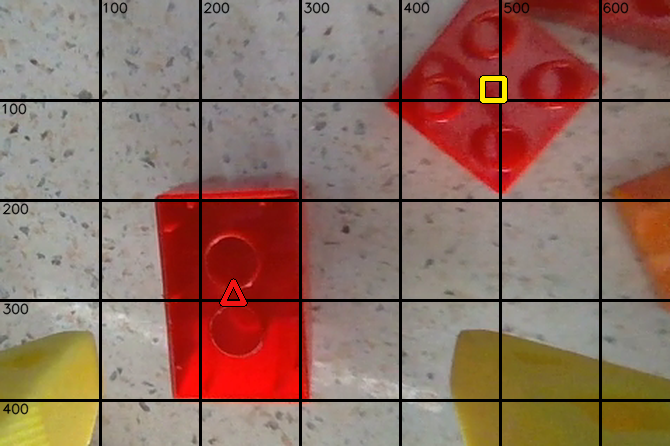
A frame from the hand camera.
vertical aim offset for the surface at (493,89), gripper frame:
35mm up
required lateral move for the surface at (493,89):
right
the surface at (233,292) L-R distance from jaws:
9mm to the left
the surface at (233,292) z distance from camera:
122mm
